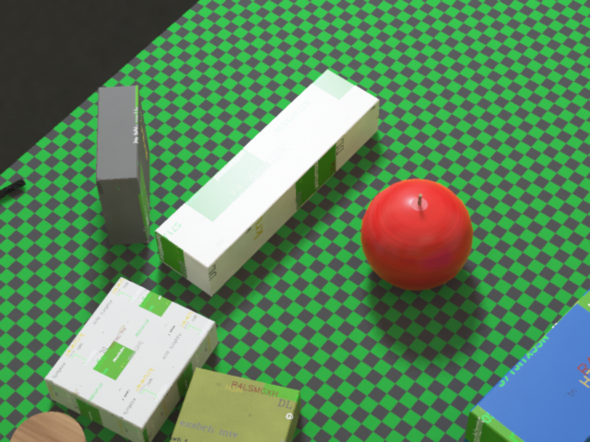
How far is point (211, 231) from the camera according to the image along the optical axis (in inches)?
36.18

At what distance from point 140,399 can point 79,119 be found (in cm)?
26.4

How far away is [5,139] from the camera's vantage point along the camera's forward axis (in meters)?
1.421

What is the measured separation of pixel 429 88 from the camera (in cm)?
103.7

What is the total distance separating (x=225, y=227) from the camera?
3.020 feet

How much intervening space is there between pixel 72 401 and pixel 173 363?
7.0 cm

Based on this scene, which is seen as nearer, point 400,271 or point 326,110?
point 400,271

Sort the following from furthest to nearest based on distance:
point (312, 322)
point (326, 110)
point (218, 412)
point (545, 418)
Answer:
point (326, 110)
point (312, 322)
point (218, 412)
point (545, 418)

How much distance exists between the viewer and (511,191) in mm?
979

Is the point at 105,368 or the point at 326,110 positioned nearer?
the point at 105,368

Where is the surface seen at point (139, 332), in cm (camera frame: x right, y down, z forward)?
(-10.1, 7.3, 88.3)

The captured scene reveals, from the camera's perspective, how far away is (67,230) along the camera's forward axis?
3.171ft

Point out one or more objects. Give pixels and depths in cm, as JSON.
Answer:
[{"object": "box", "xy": [267, 181], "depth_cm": 94.3}]

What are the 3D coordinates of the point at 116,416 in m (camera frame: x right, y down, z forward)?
(-0.112, 0.123, 0.849)

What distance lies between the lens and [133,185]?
0.903m

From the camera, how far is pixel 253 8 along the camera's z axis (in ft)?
3.577

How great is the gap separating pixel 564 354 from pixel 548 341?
1.3cm

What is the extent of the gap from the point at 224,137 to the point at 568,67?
27.2 centimetres
